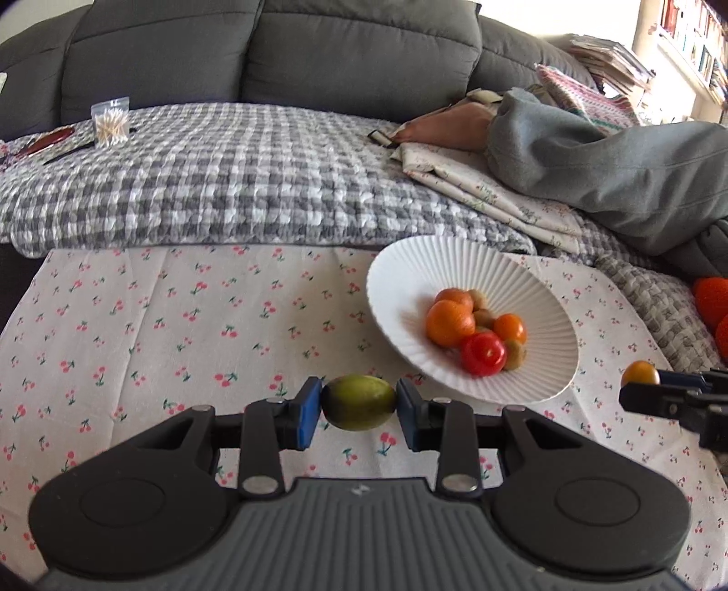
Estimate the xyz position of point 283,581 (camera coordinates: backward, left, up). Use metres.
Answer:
(-0.037, 0.011, -0.041)

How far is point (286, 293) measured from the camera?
1.056 feet

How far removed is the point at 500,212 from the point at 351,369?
1.074ft

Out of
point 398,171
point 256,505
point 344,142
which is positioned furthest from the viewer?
point 344,142

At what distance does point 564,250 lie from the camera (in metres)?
0.452

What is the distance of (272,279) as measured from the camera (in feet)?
1.091

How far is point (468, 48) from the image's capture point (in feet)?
2.272

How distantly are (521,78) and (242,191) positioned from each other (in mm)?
899

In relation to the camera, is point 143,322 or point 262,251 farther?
point 262,251

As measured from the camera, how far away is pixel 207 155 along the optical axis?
1.252 feet

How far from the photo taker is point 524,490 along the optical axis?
5.4 cm

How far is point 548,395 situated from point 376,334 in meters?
0.160

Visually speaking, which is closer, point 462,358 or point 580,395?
point 462,358

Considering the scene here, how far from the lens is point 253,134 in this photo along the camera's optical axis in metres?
0.494

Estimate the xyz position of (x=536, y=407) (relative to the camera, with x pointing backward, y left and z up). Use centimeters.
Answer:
(-27.1, -16.3, -9.3)

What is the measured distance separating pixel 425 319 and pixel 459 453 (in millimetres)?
219

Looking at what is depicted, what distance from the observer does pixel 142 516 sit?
1.72 inches

